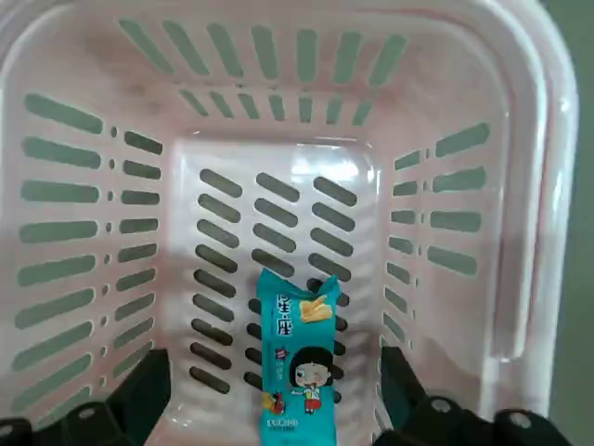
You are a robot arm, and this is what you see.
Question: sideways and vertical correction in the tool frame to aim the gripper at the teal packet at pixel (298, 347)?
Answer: 0.8 cm to the right, 3.1 cm down

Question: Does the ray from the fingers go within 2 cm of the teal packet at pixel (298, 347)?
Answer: nope

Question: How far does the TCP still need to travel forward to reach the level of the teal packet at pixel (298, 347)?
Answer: roughly 6.8 cm

